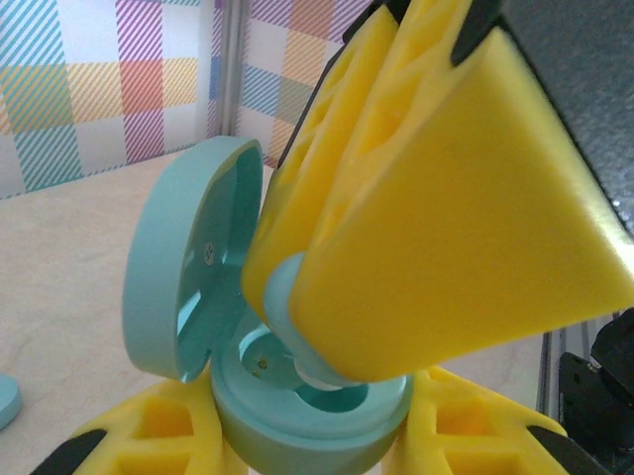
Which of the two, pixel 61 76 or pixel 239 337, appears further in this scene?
pixel 61 76

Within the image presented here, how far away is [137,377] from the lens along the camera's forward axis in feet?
1.17

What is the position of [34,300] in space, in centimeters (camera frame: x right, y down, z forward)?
(-29.1, 6.5, 40.4)

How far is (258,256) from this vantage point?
2.53 inches

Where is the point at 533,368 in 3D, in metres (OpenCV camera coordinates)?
(0.272, 0.159, 0.472)

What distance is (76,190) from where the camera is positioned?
58.8 cm

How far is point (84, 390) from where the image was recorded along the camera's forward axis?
33.6cm

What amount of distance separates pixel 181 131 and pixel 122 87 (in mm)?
169

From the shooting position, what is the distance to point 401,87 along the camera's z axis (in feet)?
0.16

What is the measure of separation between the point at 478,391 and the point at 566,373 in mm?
498

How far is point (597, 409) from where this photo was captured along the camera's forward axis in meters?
0.39

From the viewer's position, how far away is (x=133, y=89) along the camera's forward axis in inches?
26.18

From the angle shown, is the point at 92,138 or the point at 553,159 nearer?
the point at 553,159

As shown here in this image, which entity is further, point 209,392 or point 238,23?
point 238,23

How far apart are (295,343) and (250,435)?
1.9 cm

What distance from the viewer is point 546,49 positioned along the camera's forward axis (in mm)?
33

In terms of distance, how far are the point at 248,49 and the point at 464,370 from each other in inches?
28.52
